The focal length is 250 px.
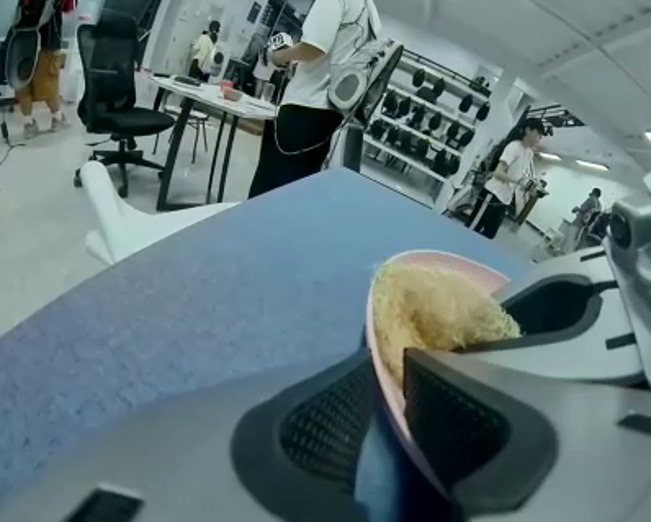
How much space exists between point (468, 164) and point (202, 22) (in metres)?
4.700

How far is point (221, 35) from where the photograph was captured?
10.571 ft

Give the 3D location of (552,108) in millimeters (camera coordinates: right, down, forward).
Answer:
(4110, -2777, 2785)

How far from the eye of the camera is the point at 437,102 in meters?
2.510

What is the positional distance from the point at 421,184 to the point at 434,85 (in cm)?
144.9

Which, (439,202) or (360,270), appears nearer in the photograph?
(360,270)

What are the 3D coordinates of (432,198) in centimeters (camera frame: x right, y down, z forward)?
(157.3, -91.2, 332.3)

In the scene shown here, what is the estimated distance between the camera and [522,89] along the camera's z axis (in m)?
2.911

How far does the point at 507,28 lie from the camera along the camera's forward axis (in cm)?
163.2

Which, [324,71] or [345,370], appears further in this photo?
[324,71]

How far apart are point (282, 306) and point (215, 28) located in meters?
4.939

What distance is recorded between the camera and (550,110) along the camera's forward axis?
9.246ft

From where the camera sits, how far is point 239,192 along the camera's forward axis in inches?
78.54

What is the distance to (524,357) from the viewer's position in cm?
8.5

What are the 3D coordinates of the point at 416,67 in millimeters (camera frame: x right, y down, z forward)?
(1066, -2475, 2416)

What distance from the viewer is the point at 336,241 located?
25.4 cm

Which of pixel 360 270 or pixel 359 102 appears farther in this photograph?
pixel 359 102

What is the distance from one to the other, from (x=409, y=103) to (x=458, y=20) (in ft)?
4.923

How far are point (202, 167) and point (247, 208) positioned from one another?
2199 millimetres

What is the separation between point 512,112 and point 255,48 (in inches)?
206.59

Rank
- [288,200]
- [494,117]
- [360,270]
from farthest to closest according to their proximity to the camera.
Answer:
[494,117] > [288,200] > [360,270]

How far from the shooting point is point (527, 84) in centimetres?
209.9

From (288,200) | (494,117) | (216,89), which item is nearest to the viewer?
(288,200)
